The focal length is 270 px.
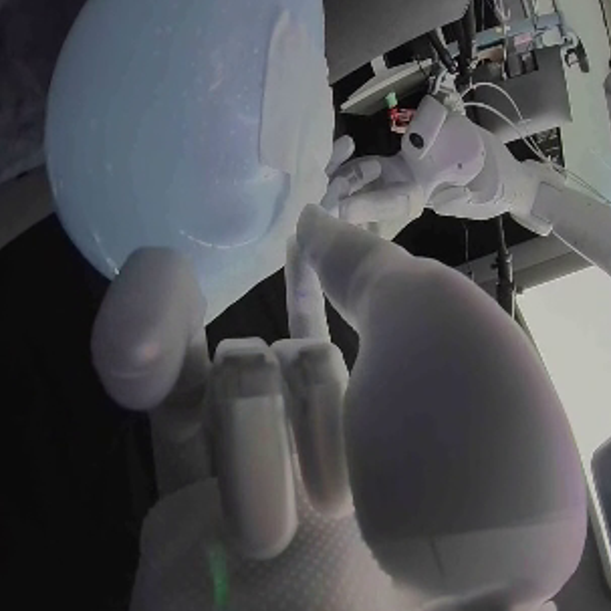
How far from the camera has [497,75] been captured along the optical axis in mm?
900

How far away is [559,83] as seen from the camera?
73.1 centimetres

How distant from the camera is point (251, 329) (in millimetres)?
1056

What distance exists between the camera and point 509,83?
2.890ft

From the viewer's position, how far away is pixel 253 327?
1071 millimetres

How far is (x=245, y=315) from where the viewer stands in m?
1.043

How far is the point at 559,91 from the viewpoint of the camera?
0.746m
